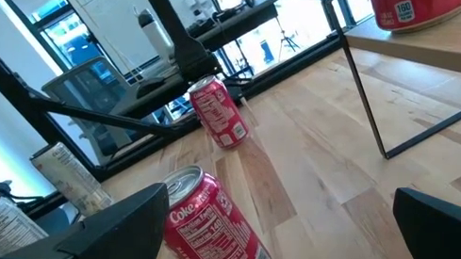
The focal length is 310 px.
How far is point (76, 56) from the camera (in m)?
3.325
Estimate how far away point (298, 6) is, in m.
3.268
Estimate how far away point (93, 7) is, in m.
3.023
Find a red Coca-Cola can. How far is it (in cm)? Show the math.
Location: (214, 106)
Endpoints: (200, 81), (236, 145)
Size in pixels = √((236 − 200)² + (145 − 81)²) = 73 px
True size ≈ 12.7 cm
Distance = focal length × true size / size in pixels = 310 × 12.7 / 73 = 53.9 cm
